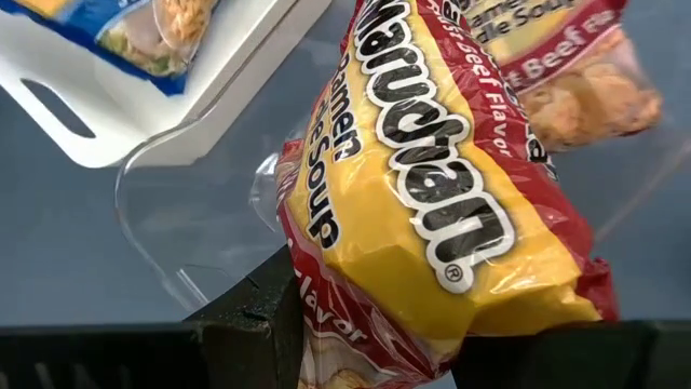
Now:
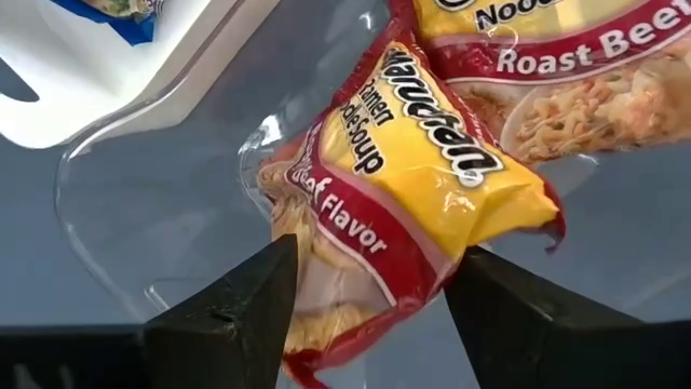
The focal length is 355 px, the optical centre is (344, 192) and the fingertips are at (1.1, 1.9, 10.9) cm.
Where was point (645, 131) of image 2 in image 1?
[569, 133]
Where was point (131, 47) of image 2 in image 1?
[166, 97]
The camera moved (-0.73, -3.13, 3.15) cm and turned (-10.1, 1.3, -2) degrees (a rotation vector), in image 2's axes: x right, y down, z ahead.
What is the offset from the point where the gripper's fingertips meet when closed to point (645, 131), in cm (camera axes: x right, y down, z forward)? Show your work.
Match in image 1: (569, 133)
Lens distortion: small
Corrected for the turn = (569, 133) rotated by (10.1, -1.3, 2) degrees = (571, 76)
Shift in x = 571 - 645 = -74 px
Pixels from centre = 571 - 344 = 227 px
Depth = (focal length * move right - pixels from centre * move ahead) / shift = (355 * (-0.73) - 227 * 3.15) / (-74) = (-259.15 - 715.05) / (-74) = -974.2 / (-74) = 13.2 cm
Right of the camera = (x - centre x) * depth / focal length = (645 - 344) * 13.2 / 355 = 11.2 cm
Down from the camera = (y - centre y) * depth / focal length = (131 - 192) * 13.2 / 355 = -2.3 cm
Offset = (right, down, depth) - fingertips = (11.2, -2.3, 13.2) - (1.1, 1.9, 10.9) = (10.1, -4.2, 2.3) cm
If I closed now, would that point be between the fingertips? no
